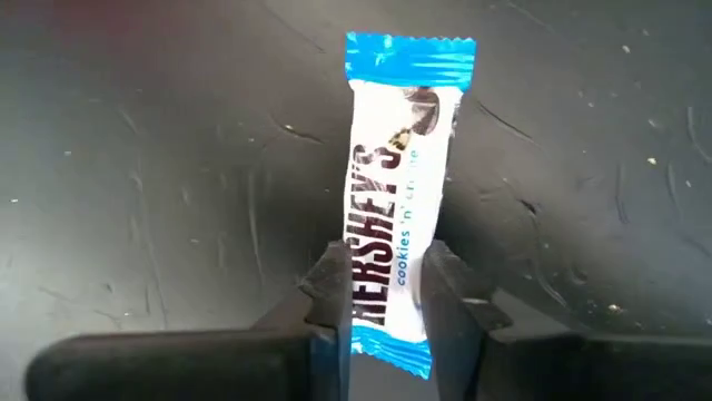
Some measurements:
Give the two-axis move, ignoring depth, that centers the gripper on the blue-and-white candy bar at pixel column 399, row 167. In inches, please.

right: 0.0in, up: 1.2in

